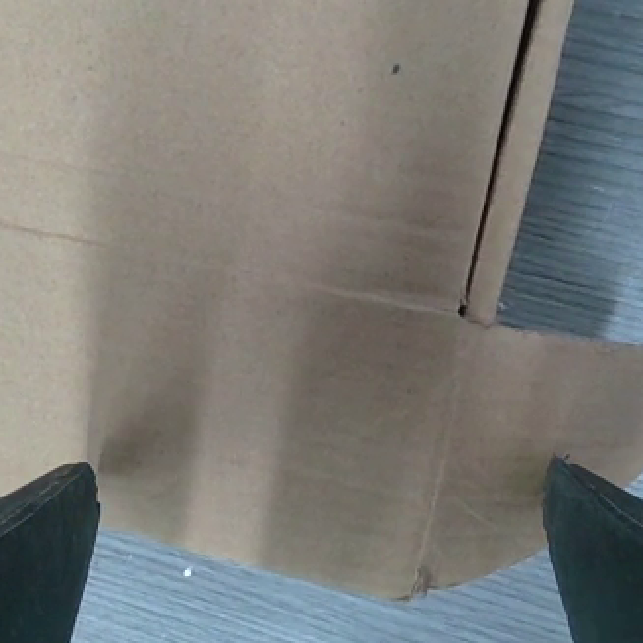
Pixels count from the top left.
Lining my fingers up with the box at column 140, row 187 takes a sideways move of 3.0 centimetres left.
To be level with the box, the gripper must still advance 3.1 centimetres.
